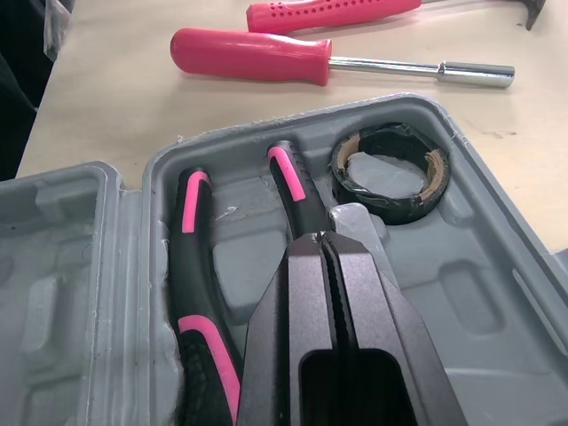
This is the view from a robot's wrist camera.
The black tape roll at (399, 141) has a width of 45 mm.
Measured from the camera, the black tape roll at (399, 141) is 146 mm away.
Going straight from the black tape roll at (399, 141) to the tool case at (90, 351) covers 134 mm.
